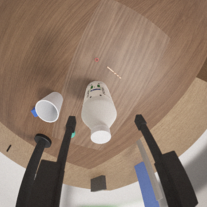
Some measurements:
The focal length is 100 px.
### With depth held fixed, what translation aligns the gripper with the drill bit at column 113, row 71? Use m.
Right by 0.038 m and up by 0.023 m

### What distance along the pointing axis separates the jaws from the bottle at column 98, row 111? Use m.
0.039 m

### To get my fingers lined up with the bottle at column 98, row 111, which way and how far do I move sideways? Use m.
Left by 0.008 m

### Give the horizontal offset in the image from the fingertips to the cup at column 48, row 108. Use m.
Left by 0.163 m

